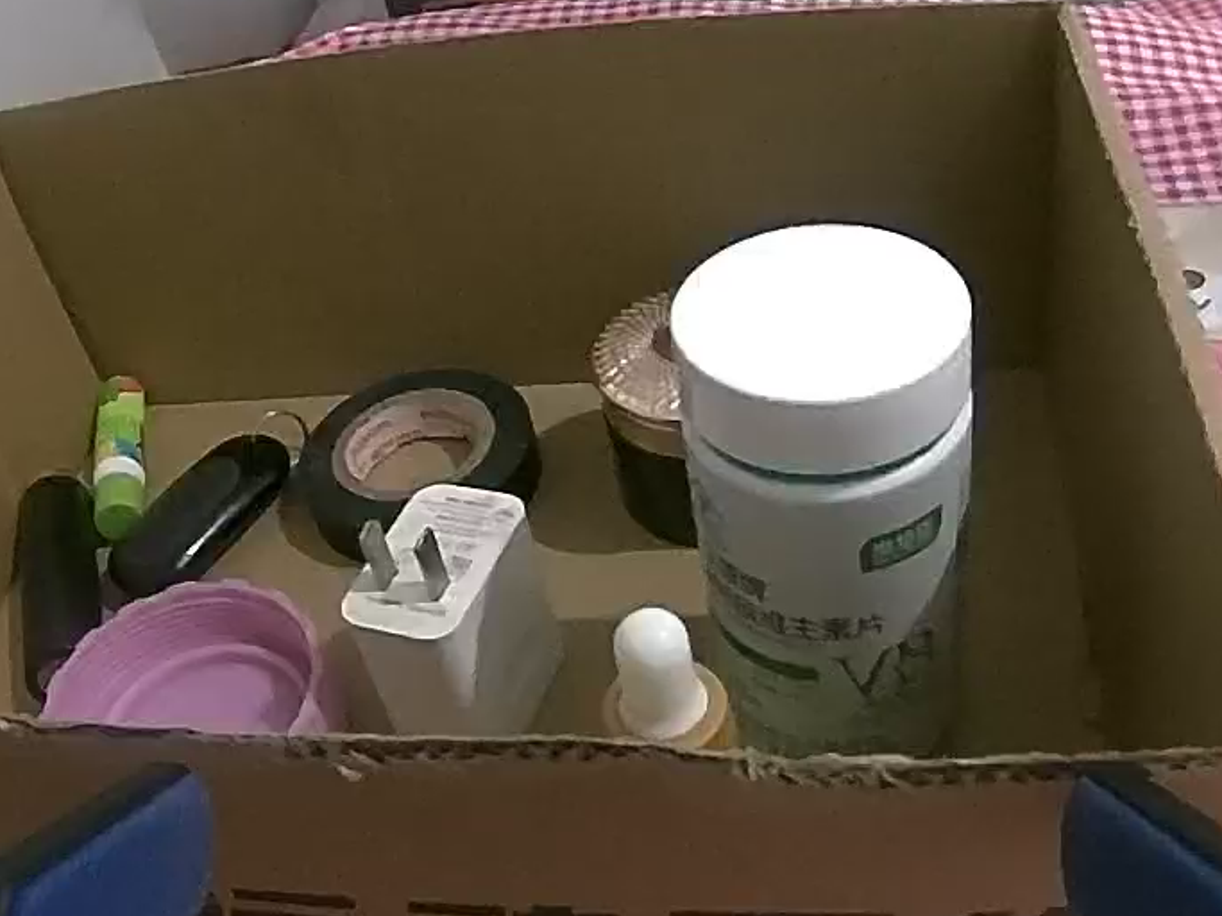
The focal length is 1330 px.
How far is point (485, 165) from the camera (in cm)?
35.4
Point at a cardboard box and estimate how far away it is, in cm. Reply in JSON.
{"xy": [251, 240], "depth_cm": 37.7}
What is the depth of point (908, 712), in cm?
24.7
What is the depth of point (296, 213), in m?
0.37
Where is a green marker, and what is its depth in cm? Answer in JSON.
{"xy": [122, 410], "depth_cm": 40.2}
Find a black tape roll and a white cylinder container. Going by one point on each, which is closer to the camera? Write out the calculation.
Black tape roll: pixel (449, 426), depth ≈ 36.7 cm
White cylinder container: pixel (816, 344), depth ≈ 20.4 cm
Compare the depths: 20.4 < 36.7
Answer: white cylinder container
